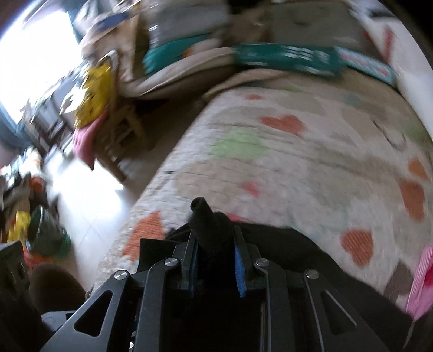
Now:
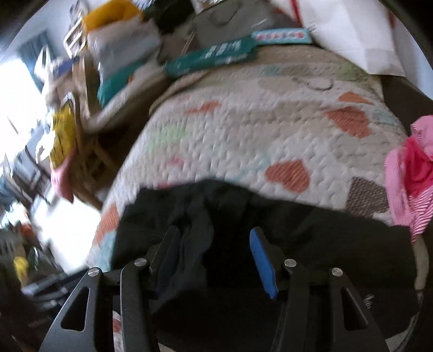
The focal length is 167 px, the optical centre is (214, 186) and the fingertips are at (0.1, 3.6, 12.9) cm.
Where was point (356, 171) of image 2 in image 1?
[402, 255]
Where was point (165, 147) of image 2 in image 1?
[236, 161]
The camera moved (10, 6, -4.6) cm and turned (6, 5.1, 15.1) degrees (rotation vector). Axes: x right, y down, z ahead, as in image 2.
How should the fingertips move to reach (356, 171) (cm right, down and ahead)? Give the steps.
In image 1: (402, 255)
Lens distortion: too large to triangulate
Depth ≈ 16.9 cm
Right of the camera ≈ 20.0 cm
Down from the camera ≈ -2.1 cm
Offset = (right, down, depth) − fingertips = (20.0, -2.1, 16.9) − (0.1, 3.6, 12.9) = (19.9, -5.7, 4.0) cm
Between the fingers? no
